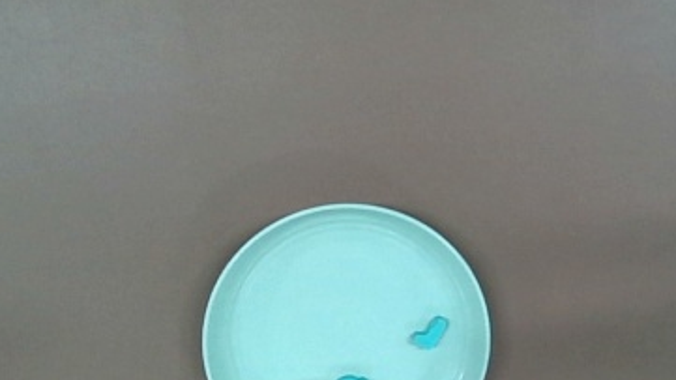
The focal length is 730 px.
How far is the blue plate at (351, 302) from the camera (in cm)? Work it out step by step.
True span ≈ 20.0 cm
Edges: (203, 340), (489, 340)
Span in pixels = 489 - 203 = 286 px
Depth = focal length * true span / span in pixels = 730 * 20.0 / 286 = 51.0 cm
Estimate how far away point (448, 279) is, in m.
0.52
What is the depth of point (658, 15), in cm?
51.0
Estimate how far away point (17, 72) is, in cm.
47.5
